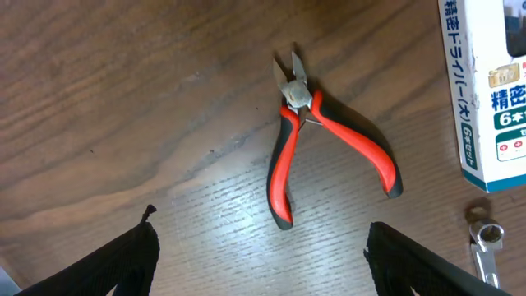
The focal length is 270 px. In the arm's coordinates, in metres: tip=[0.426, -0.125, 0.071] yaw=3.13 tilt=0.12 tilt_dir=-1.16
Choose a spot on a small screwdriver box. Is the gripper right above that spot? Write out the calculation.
Small screwdriver box: at (482, 23)
Going straight down, the gripper lands at: (267, 166)
Gap right in the image ≈ 0.095 m
Gap up in the image ≈ 0.079 m
Image right, in the arm's axes = (cos(yaw), sin(yaw)) = (cos(3.13), sin(3.13)) = (-1.000, 0.012)
Image up, in the arm's axes = (-sin(yaw), cos(yaw)) = (-0.012, -1.000)
Move = gap right × image right + gap up × image up = 0.095 × (-1.000, 0.012) + 0.079 × (-0.012, -1.000) = (-0.096, -0.078) m
Goal = tip + move = (0.426, -0.125) + (-0.096, -0.078) = (0.330, -0.203) m
Length of the move = √((-0.096)² + (-0.078)²) = 0.124 m
Lined up (within 0.02 m)? 0.124 ≥ 0.02, so no
